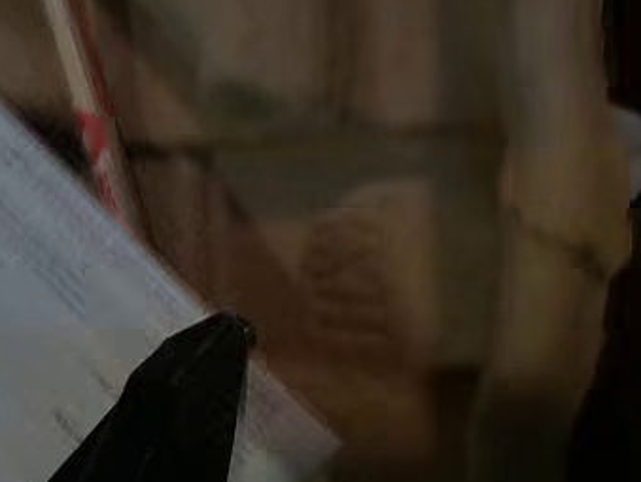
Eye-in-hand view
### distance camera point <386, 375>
From where the picture was taken, point <386, 375> is about 126 mm away.

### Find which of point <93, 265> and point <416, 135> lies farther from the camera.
Of the two, point <93, 265> and point <416, 135>, the farther is point <93, 265>.

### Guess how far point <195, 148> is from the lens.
Point <195, 148> appears at a camera distance of 128 mm.

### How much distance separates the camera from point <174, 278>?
Judging by eye, point <174, 278> is 135 mm from the camera.

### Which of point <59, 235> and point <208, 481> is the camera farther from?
Comparing point <208, 481> and point <59, 235>, the more distant object is point <59, 235>.

